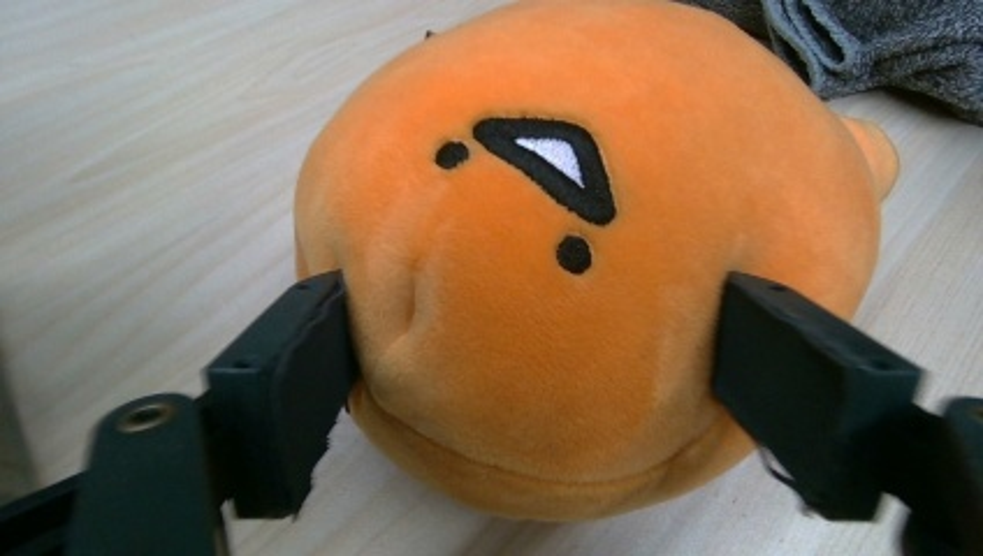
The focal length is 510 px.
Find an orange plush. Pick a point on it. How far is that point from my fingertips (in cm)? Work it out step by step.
Where the fingertips would meet: at (534, 311), depth ≈ 11.4 cm
Orange plush: at (585, 156), depth ≈ 8.0 cm
Forward = object depth - fingertip depth = 8.0 - 11.4 = -3.4 cm
Right of the fingertips ≈ 0.5 cm
Down from the fingertips ≈ -2.7 cm
Total distance = √(forward² + right² + down²) = √((-3.4)² + 0.5² + (-2.7)²) = 4.4 cm
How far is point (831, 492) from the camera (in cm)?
6.5
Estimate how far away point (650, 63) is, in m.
0.09
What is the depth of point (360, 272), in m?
0.08
